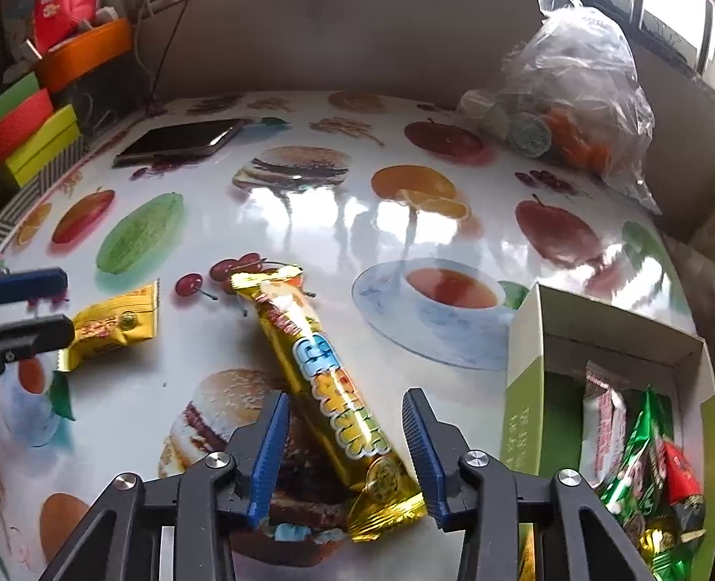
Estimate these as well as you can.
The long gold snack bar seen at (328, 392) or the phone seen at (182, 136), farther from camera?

phone

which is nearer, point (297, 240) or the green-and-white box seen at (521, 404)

green-and-white box seen at (521, 404)

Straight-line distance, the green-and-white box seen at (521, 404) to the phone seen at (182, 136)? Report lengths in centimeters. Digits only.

39.0

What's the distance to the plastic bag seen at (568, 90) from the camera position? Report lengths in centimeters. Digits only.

21.2

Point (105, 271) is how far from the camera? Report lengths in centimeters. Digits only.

18.4

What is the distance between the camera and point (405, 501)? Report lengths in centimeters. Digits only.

9.6

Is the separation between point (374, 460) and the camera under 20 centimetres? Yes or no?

Yes.

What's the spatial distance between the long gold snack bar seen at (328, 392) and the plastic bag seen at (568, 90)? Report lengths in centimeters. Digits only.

33.0

